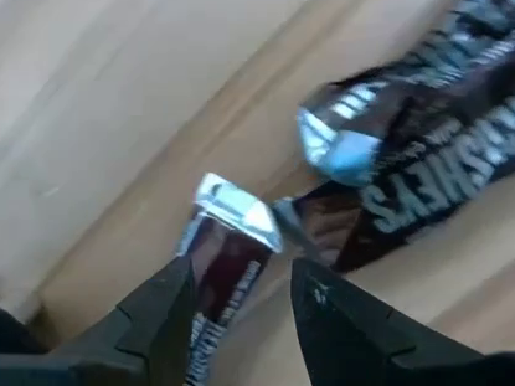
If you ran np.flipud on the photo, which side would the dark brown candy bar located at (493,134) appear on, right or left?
Right
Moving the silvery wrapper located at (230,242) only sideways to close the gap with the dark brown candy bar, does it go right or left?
Right
